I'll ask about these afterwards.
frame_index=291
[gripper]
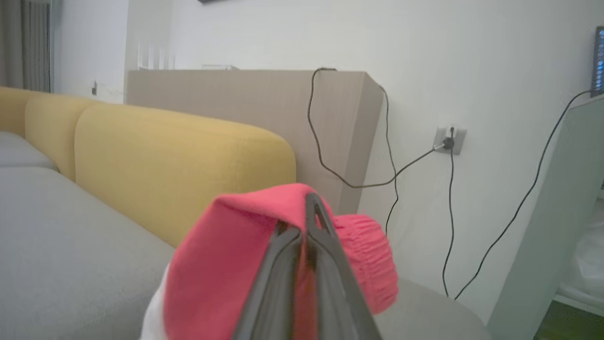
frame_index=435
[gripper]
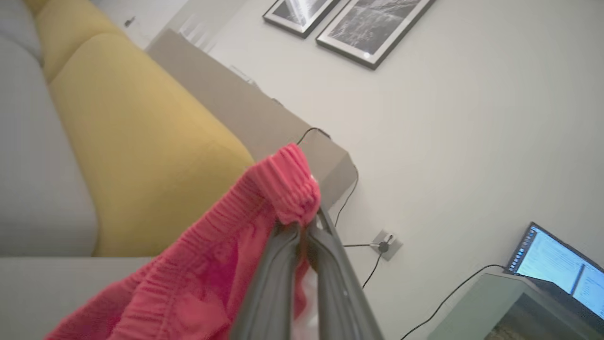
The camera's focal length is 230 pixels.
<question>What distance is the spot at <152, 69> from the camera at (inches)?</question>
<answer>Estimated at 33.5 inches.</answer>
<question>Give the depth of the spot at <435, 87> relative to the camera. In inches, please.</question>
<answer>The camera is 40.5 inches from the spot at <435, 87>.</answer>
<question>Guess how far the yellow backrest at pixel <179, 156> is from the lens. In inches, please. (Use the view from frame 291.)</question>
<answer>I'd estimate 24.6 inches.</answer>
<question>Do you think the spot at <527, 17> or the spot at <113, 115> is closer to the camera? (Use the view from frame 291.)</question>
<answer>That's the spot at <527, 17>.</answer>
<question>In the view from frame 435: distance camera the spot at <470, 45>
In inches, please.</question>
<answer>Around 41.1 inches.</answer>
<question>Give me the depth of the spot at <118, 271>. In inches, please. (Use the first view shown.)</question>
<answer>The depth is 18.0 inches.</answer>
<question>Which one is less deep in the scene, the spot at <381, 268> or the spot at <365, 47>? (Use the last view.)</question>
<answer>The spot at <381, 268> is closer.</answer>
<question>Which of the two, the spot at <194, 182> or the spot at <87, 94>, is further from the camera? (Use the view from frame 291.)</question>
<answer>the spot at <87, 94></answer>
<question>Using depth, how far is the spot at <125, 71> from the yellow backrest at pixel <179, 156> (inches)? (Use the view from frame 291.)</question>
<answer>Roughly 48.0 inches in a straight line.</answer>
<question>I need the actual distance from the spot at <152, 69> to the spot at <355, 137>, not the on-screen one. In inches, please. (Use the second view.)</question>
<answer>They're about 34.0 inches apart.</answer>
